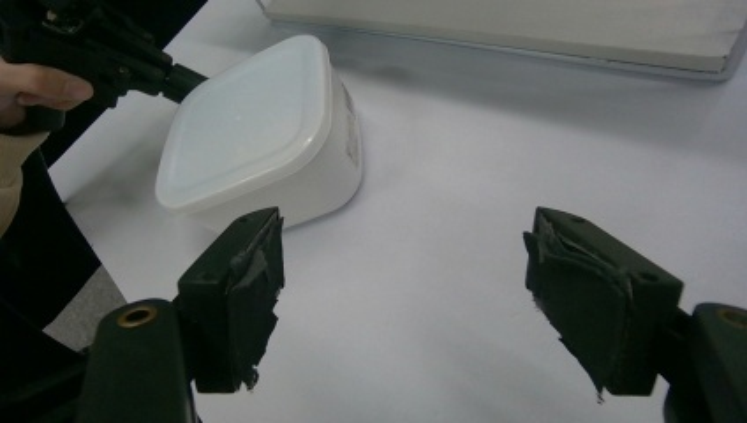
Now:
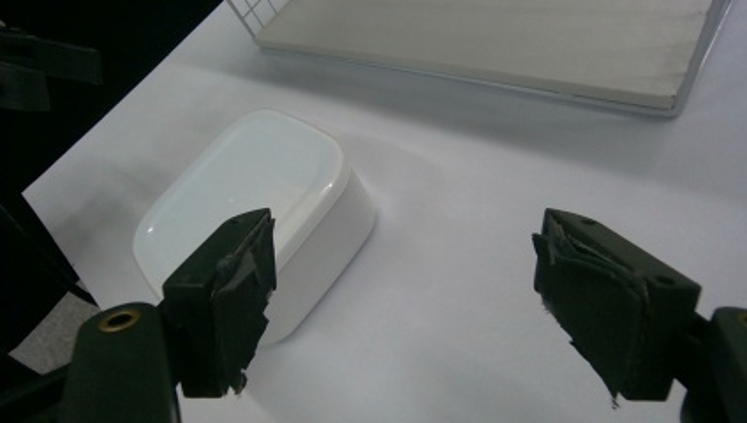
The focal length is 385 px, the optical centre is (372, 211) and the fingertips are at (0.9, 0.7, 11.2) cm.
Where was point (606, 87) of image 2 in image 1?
[645, 49]
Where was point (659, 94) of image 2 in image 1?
[708, 55]
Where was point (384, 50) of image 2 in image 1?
[400, 18]
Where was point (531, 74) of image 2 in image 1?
[559, 38]
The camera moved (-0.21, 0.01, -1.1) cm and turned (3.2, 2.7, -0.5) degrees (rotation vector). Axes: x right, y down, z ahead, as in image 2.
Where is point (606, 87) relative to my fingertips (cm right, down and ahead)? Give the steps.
In image 1: (645, 49)
Lens distortion: small
Without the rotation = (645, 49) rotated by (-3.2, -2.7, 0.5) degrees = (615, 80)
Disparity in x = 615 - 606 = 9 px, too small to triangulate
Estimated depth ~ 22.2 cm
Right of the camera ~ 13.7 cm
Down from the camera ~ -7.2 cm
From the fingertips = (right, down, depth) - fingertips = (13.7, -7.2, 22.2) - (0.9, 0.7, 11.2) = (12.8, -7.9, 11.0) cm
Between the fingers? no
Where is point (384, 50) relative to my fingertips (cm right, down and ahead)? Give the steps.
In image 1: (400, 18)
Lens distortion: small
Without the rotation = (400, 18) rotated by (-3.2, -2.7, 0.5) degrees = (383, 45)
Disparity in y = 45 - 50 = -5 px, too small to triangulate
Estimated depth ~ 31.9 cm
Right of the camera = (x - centre x) * depth / focal length = (384 - 372) * 31.9 / 385 = 1.0 cm
Down from the camera = (y - centre y) * depth / focal length = (50 - 211) * 31.9 / 385 = -13.3 cm
From the fingertips = (right, down, depth) - fingertips = (1.0, -13.3, 31.9) - (0.9, 0.7, 11.2) = (0.1, -14.0, 20.7) cm
Between the fingers? no
